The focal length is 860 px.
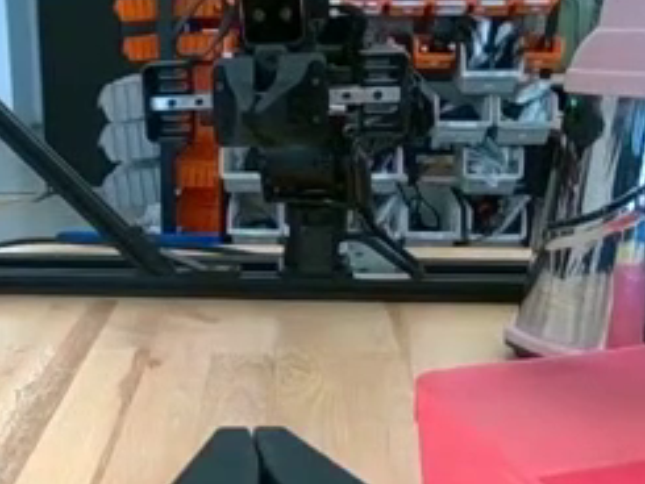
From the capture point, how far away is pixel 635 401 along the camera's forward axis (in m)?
0.493

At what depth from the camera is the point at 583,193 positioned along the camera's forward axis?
597 millimetres

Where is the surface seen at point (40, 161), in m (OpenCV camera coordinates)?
(-0.246, -0.071, 0.721)

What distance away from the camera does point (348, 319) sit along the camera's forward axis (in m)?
0.716

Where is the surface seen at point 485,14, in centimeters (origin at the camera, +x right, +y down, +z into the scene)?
(38.6, -55.7, 225.9)

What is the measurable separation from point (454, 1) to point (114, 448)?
195.5 centimetres

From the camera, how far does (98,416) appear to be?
1.706 feet

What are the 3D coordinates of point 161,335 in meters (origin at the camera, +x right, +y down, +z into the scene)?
(-0.128, 0.074, 0.664)

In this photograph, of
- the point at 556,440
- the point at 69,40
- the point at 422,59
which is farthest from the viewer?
the point at 69,40

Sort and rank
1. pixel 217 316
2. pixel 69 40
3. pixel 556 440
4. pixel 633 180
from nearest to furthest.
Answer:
pixel 556 440
pixel 633 180
pixel 217 316
pixel 69 40

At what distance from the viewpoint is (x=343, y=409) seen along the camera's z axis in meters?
0.549

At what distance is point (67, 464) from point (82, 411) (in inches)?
2.62

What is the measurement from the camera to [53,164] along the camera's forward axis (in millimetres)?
723

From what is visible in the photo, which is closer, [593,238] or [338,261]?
[593,238]

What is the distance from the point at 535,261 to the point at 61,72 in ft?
11.747

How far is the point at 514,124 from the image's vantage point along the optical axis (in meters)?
2.273

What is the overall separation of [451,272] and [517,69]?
5.258 feet

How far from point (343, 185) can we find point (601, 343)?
237 mm

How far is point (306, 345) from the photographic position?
653mm

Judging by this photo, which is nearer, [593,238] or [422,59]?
[593,238]

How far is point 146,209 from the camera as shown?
9.025 feet

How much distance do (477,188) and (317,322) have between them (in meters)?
1.697

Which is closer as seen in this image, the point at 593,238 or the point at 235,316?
the point at 593,238
